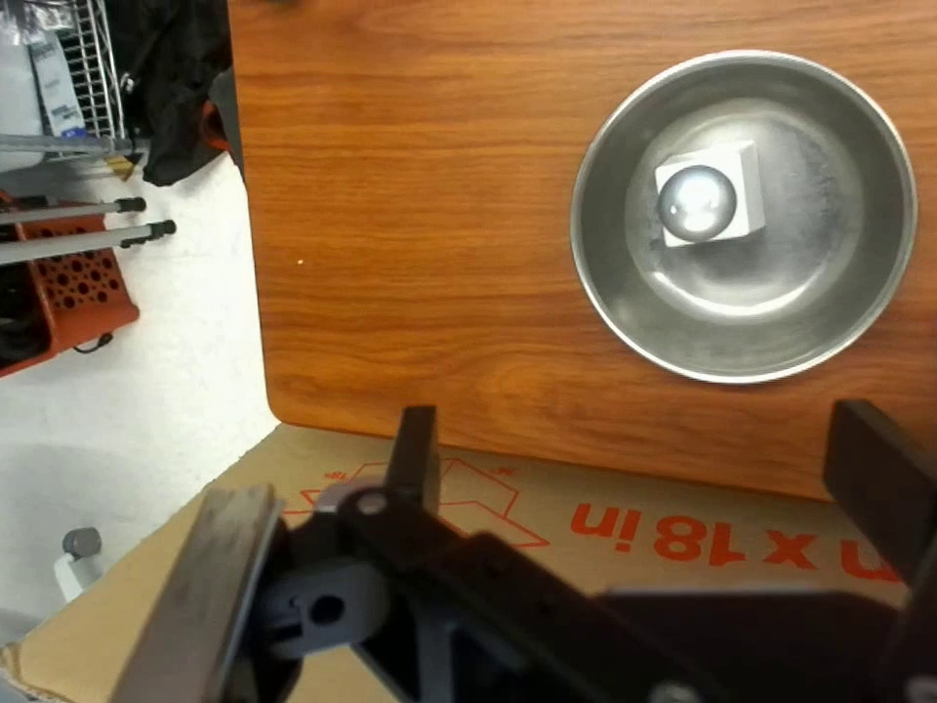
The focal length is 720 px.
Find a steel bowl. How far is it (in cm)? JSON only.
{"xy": [739, 306], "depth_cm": 31.3}
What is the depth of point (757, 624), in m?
0.090
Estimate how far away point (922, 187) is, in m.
0.281
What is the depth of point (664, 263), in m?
0.320
